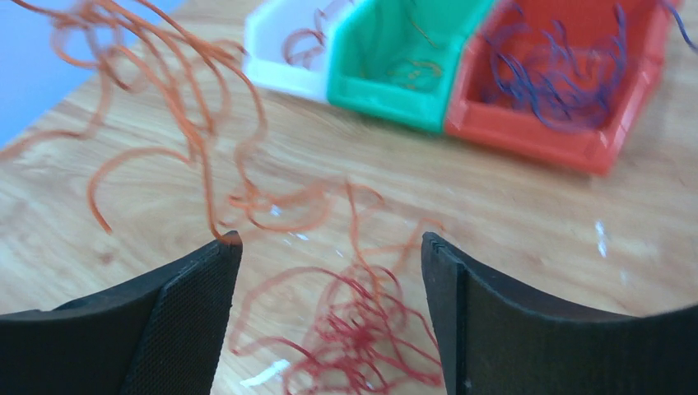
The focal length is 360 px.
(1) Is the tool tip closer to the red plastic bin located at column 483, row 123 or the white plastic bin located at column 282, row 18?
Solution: The red plastic bin
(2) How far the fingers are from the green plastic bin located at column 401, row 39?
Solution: Approximately 335 millimeters
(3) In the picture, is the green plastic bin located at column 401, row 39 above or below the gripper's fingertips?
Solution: Above
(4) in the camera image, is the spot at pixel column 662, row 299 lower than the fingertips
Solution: Yes
